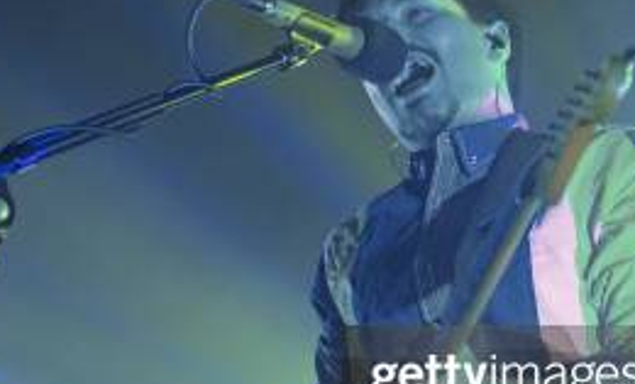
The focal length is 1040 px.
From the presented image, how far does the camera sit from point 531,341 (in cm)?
214

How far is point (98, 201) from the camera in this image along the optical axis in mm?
5705

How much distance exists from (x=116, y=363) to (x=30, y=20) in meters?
2.78

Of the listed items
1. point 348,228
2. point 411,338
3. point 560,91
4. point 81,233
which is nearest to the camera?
point 411,338

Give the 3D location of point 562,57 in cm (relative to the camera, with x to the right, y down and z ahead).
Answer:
(104, -57, 463)

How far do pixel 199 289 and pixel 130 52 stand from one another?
1713 mm

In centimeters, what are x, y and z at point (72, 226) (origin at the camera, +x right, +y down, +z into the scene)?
(-143, 20, 592)

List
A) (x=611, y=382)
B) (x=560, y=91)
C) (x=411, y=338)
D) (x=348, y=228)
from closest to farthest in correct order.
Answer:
(x=611, y=382), (x=411, y=338), (x=348, y=228), (x=560, y=91)

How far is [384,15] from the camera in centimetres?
298

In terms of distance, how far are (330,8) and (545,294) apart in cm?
271

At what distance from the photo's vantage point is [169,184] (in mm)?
5535

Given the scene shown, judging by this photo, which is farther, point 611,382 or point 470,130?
point 470,130

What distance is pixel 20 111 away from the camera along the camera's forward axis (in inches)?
209

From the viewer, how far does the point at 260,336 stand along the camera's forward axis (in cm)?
625

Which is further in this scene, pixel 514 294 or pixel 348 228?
pixel 348 228

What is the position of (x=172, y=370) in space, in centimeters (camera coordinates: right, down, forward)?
(-96, 118, 675)

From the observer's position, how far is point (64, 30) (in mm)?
4873

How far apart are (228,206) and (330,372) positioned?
312 cm

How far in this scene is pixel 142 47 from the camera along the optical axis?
4.96m

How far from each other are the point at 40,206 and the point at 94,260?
1.77ft

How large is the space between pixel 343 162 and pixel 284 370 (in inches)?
69.8

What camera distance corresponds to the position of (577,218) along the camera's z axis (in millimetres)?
2226

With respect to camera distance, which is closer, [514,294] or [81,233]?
[514,294]
